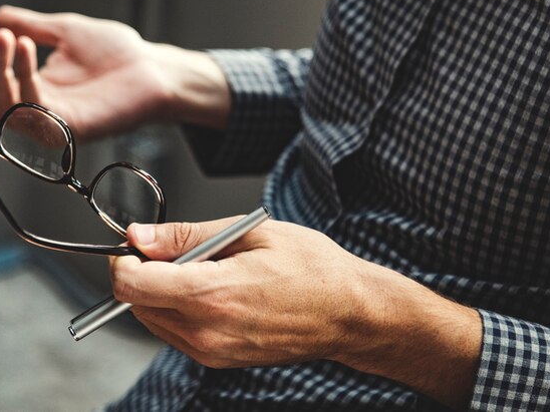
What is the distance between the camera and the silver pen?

651 millimetres.

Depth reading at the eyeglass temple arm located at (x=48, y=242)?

650 millimetres.

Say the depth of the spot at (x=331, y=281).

678 millimetres.

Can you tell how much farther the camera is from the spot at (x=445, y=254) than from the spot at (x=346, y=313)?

113 millimetres.

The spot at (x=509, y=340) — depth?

723 millimetres.

